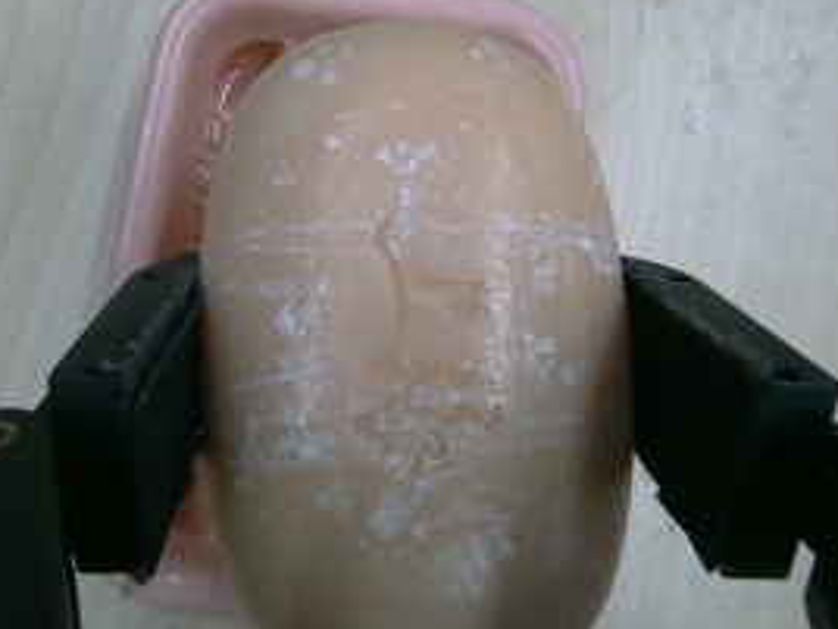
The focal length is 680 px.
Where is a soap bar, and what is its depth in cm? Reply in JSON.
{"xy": [417, 417], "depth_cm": 7.2}
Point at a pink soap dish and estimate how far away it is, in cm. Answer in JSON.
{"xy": [251, 10], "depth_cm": 13.4}
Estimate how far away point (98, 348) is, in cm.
7.1
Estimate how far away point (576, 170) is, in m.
0.084
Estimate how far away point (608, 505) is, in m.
0.079
